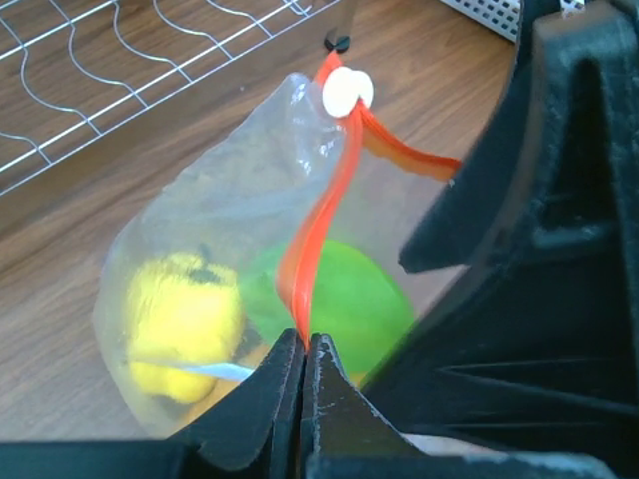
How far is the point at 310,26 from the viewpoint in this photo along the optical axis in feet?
1.383

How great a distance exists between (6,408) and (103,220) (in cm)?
14.3

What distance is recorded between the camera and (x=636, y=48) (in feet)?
0.261

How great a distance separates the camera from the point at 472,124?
480mm

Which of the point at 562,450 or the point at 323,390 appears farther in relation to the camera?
the point at 562,450

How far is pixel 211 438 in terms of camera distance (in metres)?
0.078

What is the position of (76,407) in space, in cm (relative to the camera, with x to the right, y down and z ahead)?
(-16.2, 11.2, 34.7)

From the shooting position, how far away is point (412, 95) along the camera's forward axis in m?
0.482

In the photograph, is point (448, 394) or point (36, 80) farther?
point (36, 80)

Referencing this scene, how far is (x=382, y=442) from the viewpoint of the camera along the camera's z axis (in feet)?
0.256

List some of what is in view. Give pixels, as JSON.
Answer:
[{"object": "zip-top bag", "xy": [202, 207]}]

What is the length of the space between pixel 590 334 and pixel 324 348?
6.3 cm

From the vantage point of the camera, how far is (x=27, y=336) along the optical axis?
35.8 centimetres

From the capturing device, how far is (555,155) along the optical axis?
9.0cm

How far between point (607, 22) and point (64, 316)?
37.3 centimetres

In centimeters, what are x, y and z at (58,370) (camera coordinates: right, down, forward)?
(-17.7, 8.9, 35.3)

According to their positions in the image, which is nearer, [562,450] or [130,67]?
[562,450]

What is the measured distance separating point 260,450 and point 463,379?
7.6 cm
